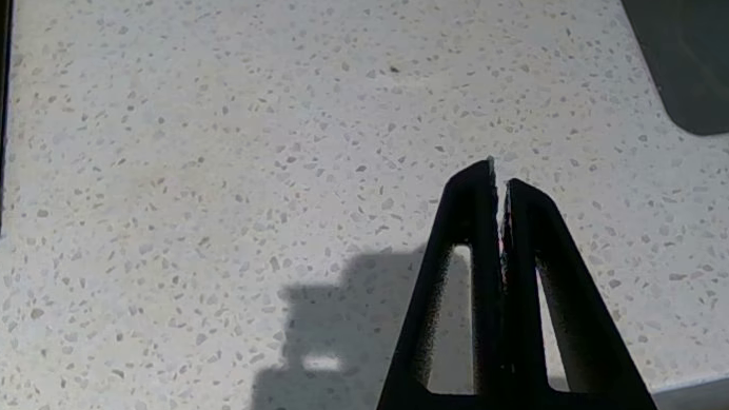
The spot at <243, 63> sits 12.8 in from the camera.
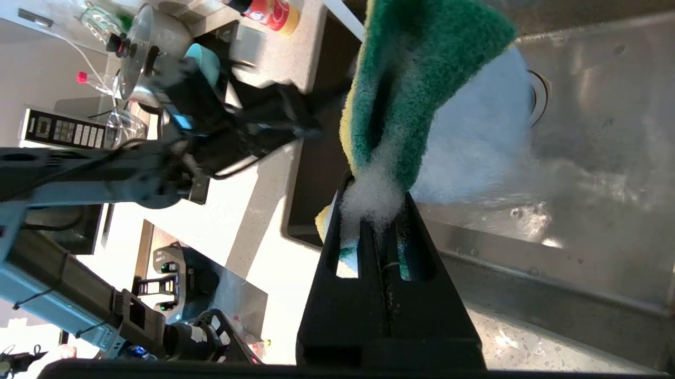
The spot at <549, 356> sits 11.8 in from the camera.
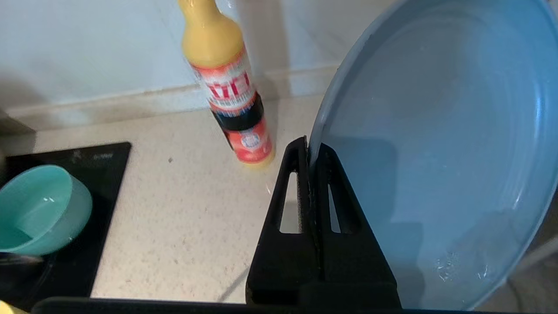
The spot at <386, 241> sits 7.1 in from the camera.
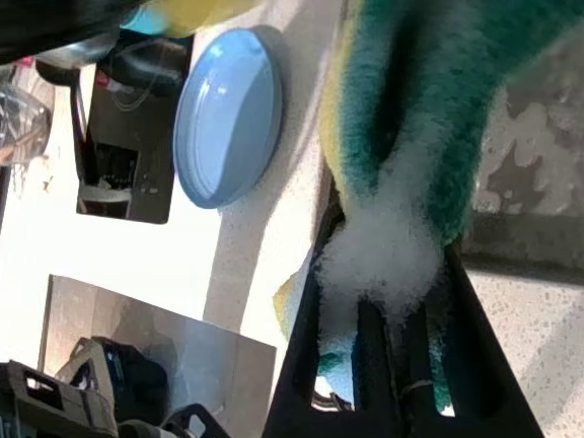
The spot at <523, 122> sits 27.4 in from the camera.
